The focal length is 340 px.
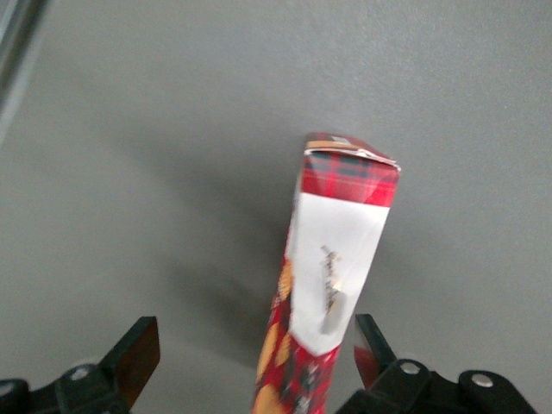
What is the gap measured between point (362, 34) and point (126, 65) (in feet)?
0.599

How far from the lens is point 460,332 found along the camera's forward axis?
28.5 cm

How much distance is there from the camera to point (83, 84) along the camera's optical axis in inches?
10.68

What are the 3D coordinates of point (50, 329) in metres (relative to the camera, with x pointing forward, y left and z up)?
(0.342, 0.234, -0.121)

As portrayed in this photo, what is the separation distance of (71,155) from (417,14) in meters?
0.296

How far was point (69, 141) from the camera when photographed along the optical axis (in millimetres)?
286

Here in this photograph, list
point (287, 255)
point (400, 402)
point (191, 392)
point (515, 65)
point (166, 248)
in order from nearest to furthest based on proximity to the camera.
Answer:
point (400, 402) → point (287, 255) → point (515, 65) → point (166, 248) → point (191, 392)

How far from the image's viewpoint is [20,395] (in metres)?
0.095

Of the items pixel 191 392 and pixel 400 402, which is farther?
pixel 191 392

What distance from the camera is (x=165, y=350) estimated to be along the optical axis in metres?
0.330

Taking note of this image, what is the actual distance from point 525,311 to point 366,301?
12.8 cm

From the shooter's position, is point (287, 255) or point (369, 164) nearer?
point (369, 164)

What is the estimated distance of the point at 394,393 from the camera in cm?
9.1

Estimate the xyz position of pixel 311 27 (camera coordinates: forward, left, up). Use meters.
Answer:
(0.239, -0.024, 0.133)

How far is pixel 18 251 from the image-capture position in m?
0.322

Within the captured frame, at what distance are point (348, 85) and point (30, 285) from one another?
351 mm

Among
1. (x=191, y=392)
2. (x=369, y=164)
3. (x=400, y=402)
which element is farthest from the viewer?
(x=191, y=392)

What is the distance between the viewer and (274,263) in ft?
0.951

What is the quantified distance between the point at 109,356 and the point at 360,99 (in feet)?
0.730

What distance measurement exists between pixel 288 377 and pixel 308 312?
0.046m

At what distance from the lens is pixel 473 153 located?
0.810 feet

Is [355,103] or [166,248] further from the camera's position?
[166,248]

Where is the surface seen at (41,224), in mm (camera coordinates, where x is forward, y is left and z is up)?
(311, 222, -12)
